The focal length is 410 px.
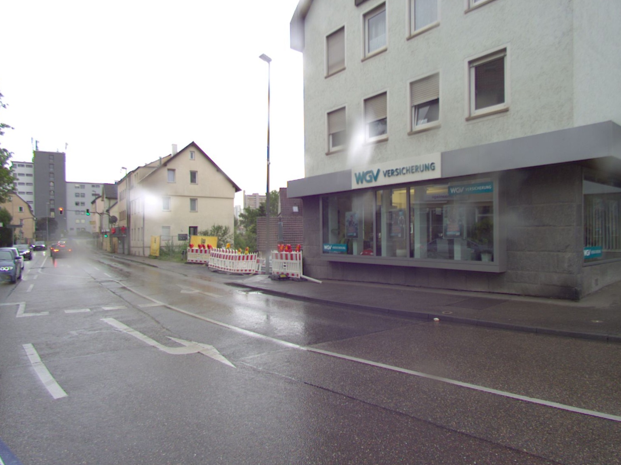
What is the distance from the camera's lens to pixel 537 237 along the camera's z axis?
367 inches

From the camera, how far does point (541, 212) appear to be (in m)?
9.31

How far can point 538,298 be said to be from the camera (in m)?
9.32

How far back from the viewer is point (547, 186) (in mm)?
9155

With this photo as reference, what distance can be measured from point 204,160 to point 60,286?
2933 cm

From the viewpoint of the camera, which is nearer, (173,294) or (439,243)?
(439,243)

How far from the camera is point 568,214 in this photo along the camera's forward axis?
8846mm

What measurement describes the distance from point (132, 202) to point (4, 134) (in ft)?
57.9

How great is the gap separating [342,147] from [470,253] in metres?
5.96

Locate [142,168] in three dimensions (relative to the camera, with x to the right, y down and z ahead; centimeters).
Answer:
(-2026, -750, 4915)

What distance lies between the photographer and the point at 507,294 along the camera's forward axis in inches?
388

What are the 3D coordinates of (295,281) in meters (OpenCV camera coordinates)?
(-0.57, 1.76, 15.25)

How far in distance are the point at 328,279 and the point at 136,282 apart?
115 feet

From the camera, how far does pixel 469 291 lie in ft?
35.0

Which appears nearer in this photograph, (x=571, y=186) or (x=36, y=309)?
(x=571, y=186)

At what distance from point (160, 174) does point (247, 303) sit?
26041 millimetres

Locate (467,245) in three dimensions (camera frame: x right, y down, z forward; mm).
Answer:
(4213, 342, 10983)

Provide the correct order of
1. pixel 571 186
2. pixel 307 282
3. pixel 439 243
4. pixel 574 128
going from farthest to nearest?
pixel 307 282
pixel 439 243
pixel 571 186
pixel 574 128

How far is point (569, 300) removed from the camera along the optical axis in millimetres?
8844

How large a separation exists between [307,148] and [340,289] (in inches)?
237

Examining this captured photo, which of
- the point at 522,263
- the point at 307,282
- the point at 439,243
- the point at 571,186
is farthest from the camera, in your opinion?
the point at 307,282

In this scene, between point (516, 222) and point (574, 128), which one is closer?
point (574, 128)

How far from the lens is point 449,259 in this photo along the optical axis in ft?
35.7
